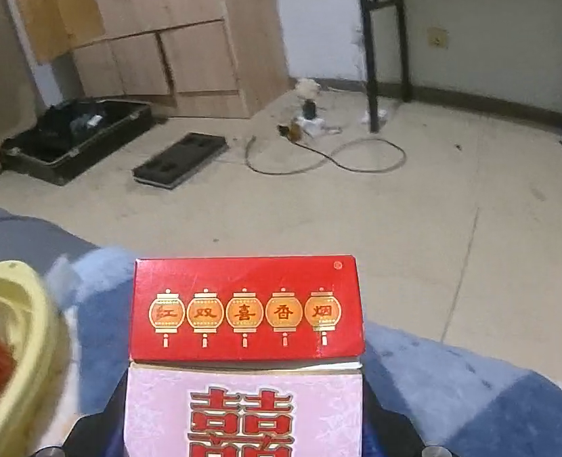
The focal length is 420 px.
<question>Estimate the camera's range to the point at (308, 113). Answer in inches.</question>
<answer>I'd say 62.6 inches.</answer>
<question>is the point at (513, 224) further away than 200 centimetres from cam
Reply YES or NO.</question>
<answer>NO</answer>
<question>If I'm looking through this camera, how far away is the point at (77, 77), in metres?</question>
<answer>Around 2.129 metres.</answer>
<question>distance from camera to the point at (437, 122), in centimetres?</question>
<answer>About 154.8 centimetres.</answer>
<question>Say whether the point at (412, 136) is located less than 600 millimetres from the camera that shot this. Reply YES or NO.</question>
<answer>NO</answer>
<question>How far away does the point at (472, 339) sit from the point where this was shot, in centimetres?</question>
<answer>About 76.0 centimetres from the camera.</answer>
